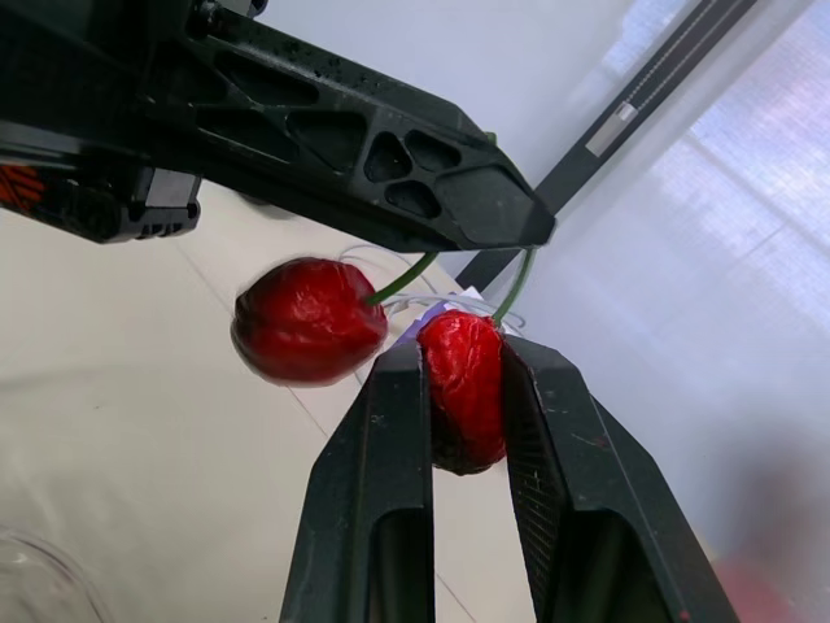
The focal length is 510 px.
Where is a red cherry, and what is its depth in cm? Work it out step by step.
Location: (304, 330)
Opposite edges: (245, 360), (370, 285)
Size in pixels = sqrt((370 - 245)**2 + (360 - 285)**2) = 146 px
Physical size ~ 2.9 cm
Depth = focal length * physical size / size in pixels = 510 * 2.9 / 146 = 10.1 cm
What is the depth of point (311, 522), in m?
0.06
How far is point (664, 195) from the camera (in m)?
0.73
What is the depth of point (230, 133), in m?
0.08
